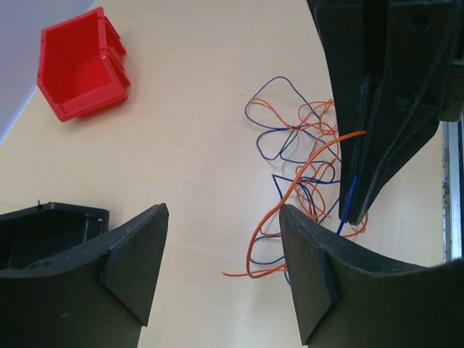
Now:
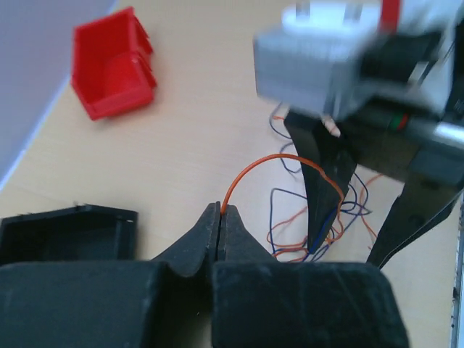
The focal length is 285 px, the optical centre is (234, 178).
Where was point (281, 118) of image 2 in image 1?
[258, 108]
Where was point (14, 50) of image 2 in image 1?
out of view
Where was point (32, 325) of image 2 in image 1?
on the gripper
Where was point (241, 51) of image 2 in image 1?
[214, 47]
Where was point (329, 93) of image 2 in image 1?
moved
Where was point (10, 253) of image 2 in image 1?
out of view
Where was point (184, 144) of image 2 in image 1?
[158, 140]
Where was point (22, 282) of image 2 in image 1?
on the gripper
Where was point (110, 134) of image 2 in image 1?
[81, 135]
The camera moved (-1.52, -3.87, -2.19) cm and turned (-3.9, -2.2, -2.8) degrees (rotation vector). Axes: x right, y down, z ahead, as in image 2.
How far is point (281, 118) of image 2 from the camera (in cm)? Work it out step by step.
Same point in image 1: (258, 108)
Lens distortion: small
With the camera's turn undone = (258, 108) rotated by (3.9, 2.2, 2.8) degrees = (274, 88)
Shift in y = 88 - 118 = -30 px
Pixels from centre = 88 - 178 = -90 px
Depth = (focal length × move down - pixels from centre × move ahead) / shift = (285 × (-3.87) - (-90) × (-2.19)) / (-30) = (-1102.95 - 197.1) / (-30) = -1300.05 / (-30) = 43.3 cm
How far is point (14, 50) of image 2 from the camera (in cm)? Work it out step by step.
Same point in image 1: out of view, so can't triangulate
Depth by eye ≈ 49.1 cm
